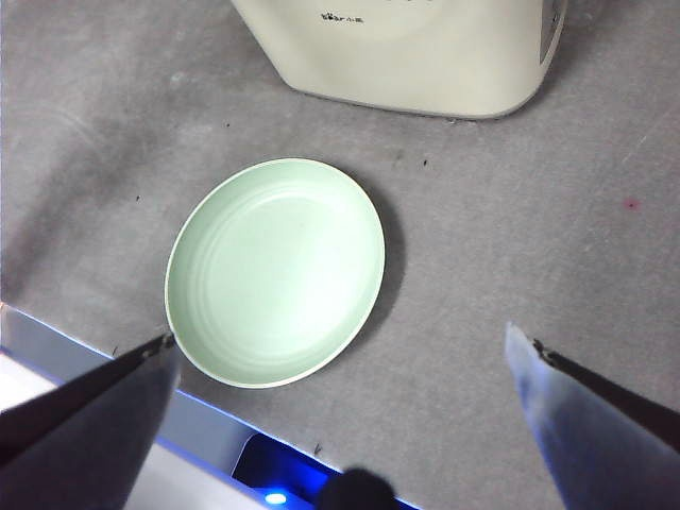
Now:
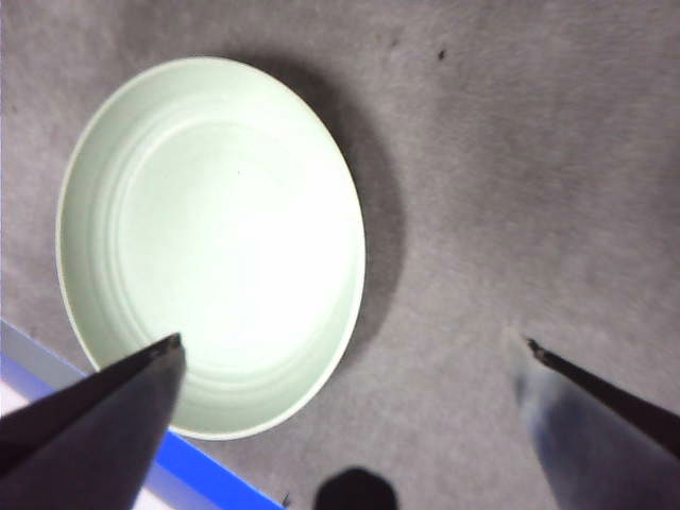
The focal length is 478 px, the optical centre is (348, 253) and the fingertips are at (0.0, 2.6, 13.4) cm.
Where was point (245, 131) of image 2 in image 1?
[308, 202]
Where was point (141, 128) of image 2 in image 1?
[238, 202]
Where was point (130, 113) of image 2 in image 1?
[233, 192]
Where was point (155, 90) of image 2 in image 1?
[254, 178]
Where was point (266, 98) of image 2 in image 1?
[326, 180]
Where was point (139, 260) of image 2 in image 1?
[221, 284]
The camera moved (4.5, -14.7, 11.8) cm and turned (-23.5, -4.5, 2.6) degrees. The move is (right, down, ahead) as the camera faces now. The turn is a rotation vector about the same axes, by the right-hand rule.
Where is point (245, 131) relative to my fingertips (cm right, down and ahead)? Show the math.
In image 1: (308, 202)
Lens distortion: small
With the camera's turn undone = (308, 202) rotated by (23.5, 4.5, -2.6) degrees = (336, -16)
Shift in y = -16 - 131 = -147 px
Pixels from centre = -16 - 253 = -269 px
Depth = (focal length * move down - pixels from centre * move ahead) / shift = (478 * (-14.7) - (-269) * 11.8) / (-147) = (-7026.6 - (-3174.2)) / (-147) = -3852.4 / (-147) = 26.2 cm
Right of the camera = (x - centre x) * depth / focal length = (245 - 348) * 26.2 / 478 = -5.6 cm
Down from the camera = (y - centre y) * depth / focal length = (131 - 253) * 26.2 / 478 = -6.7 cm
Offset = (right, down, depth) - fingertips = (-5.6, -6.7, 26.2) - (0.0, 2.6, 13.4) = (-5.6, -9.3, 12.8) cm
Between the fingers? no
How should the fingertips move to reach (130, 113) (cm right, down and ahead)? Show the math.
In image 1: (233, 192)
Lens distortion: small
With the camera's turn undone = (233, 192) rotated by (23.5, 4.5, -2.6) degrees = (251, -23)
Shift in y = -23 - 113 = -136 px
Pixels from centre = -23 - 253 = -276 px
Depth = (focal length * move down - pixels from centre * move ahead) / shift = (478 * (-14.7) - (-276) * 11.8) / (-136) = (-7026.6 - (-3256.8)) / (-136) = -3769.8 / (-136) = 27.7 cm
Right of the camera = (x - centre x) * depth / focal length = (130 - 348) * 27.7 / 478 = -12.6 cm
Down from the camera = (y - centre y) * depth / focal length = (113 - 253) * 27.7 / 478 = -8.1 cm
Offset = (right, down, depth) - fingertips = (-12.6, -8.1, 27.7) - (0.0, 2.6, 13.4) = (-12.6, -10.7, 14.3) cm
Between the fingers? no
